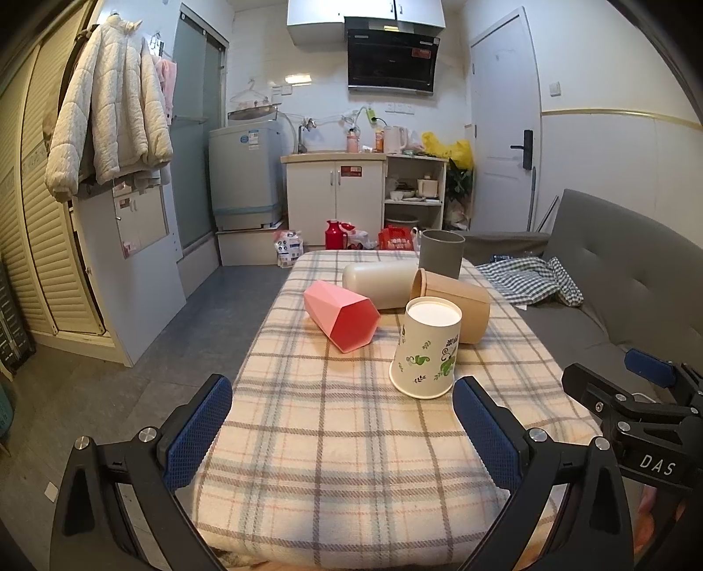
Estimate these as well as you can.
In terms of distance from the camera, by what margin does the spot at (170, 148) exceed the spot at (419, 384)? Report lengths in cm. Just the number. 53.6
Could you tell me how far apart the spot at (311, 461) and the spot at (440, 462) really are? Report lengths in cm. Just the number. 10.7
In this photo, does the spot at (317, 193) lie less than 100 cm from the point the shot was taken from? Reply YES or NO. NO
the depth at the spot at (311, 461)? Report lengths in cm. Just the number. 19.0
need distance the spot at (317, 193) to the spot at (323, 442)
Report lengths in cm. Just the number. 189.1
